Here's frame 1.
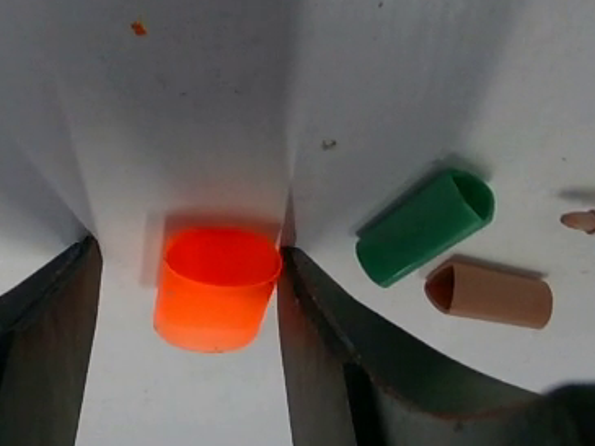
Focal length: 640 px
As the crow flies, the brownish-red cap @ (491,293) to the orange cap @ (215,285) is 71 millimeters.
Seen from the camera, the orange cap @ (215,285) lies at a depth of 132 millimeters.
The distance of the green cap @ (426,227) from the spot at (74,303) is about 72 millimeters.
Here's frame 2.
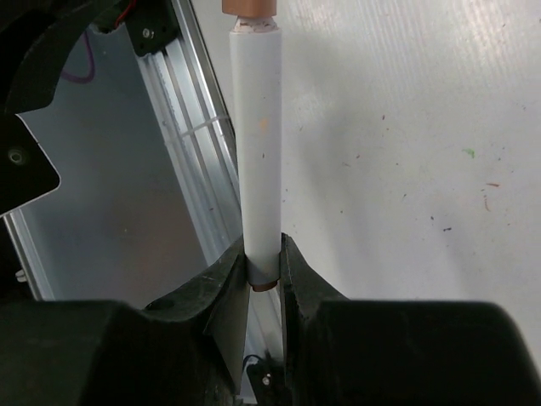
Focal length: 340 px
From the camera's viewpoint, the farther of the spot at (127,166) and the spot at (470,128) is the spot at (127,166).
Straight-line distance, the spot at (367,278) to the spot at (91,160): 431 millimeters.
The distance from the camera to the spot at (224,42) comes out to 361 millimeters.
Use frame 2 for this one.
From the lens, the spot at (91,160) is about 509 millimeters away.
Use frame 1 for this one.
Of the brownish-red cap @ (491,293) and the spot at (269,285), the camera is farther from the brownish-red cap @ (491,293).
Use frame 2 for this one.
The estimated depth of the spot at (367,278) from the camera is 340 millimeters.
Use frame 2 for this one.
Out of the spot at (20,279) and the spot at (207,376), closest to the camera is the spot at (207,376).
